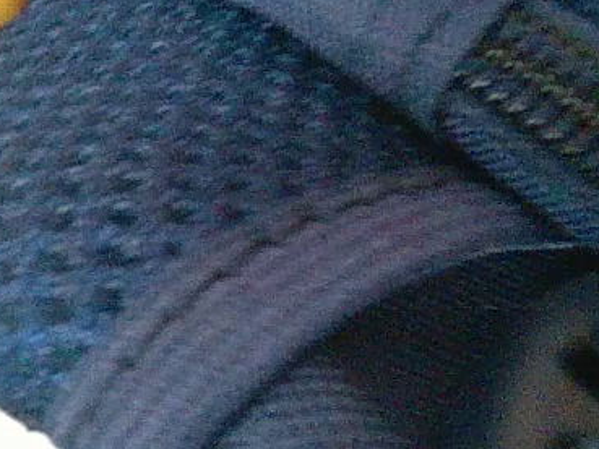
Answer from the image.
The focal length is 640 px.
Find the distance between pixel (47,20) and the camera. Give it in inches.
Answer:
Roughly 2.4 inches.
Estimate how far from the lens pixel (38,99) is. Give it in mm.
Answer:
56 millimetres or so.
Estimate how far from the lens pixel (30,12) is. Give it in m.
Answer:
Approximately 0.062 metres.
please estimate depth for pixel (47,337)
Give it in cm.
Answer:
4.6 centimetres from the camera.
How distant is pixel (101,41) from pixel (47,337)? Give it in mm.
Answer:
Close to 30 millimetres.
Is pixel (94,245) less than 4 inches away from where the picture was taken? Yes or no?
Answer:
Yes
